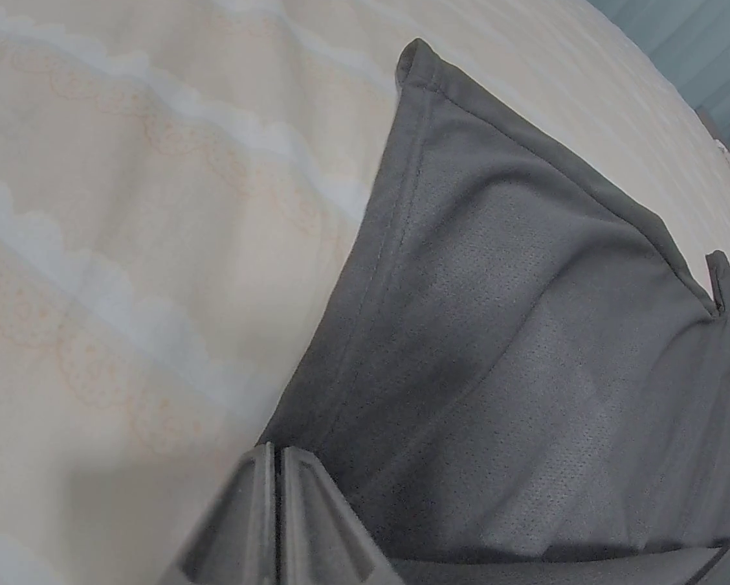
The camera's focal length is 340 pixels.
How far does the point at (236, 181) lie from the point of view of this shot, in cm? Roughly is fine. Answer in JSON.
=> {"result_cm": 10}
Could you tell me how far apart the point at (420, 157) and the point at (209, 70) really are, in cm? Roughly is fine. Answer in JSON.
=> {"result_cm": 9}
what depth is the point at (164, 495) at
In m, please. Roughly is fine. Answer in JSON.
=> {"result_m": 0.07}
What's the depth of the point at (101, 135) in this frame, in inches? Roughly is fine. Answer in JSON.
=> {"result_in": 3}
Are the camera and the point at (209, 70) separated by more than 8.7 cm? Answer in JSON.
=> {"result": true}
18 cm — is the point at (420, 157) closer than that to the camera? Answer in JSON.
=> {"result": true}
